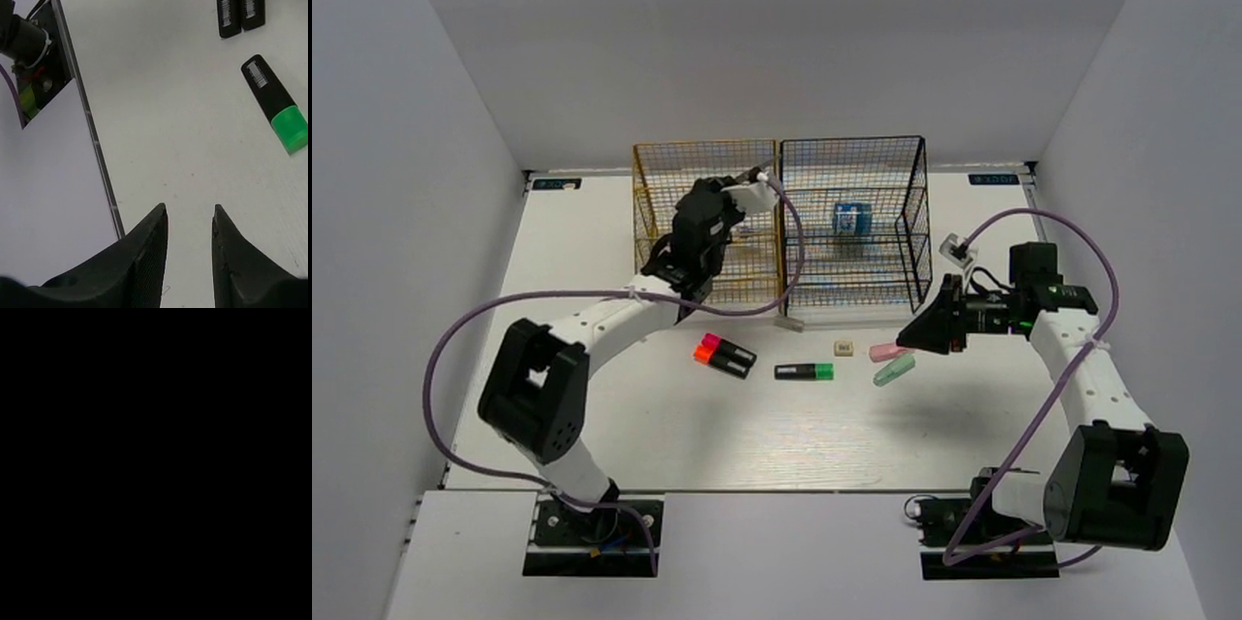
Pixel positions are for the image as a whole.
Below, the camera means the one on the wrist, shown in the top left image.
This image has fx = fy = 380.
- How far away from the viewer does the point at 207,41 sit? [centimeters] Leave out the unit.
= 41.7
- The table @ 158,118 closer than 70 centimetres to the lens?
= Yep.
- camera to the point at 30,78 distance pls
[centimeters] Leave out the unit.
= 63.4
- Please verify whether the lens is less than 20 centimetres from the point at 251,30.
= Nope.
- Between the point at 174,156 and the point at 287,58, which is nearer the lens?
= point at 287,58
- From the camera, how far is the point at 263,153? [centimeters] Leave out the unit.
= 33.1
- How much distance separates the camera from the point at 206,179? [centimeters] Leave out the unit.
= 36.3
